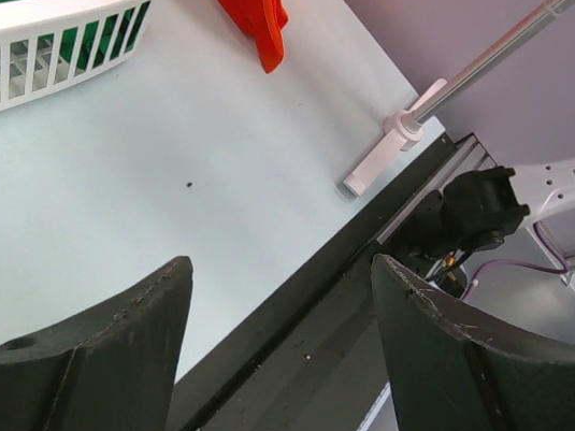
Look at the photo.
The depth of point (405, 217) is fifty-nine centimetres.
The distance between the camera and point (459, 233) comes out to fifty centimetres.
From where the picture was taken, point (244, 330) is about forty-one centimetres away.
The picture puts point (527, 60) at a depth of sixty-eight centimetres.
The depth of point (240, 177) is forty-eight centimetres.
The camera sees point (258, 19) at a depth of fifty-four centimetres.
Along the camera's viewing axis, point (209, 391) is thirty-seven centimetres out.
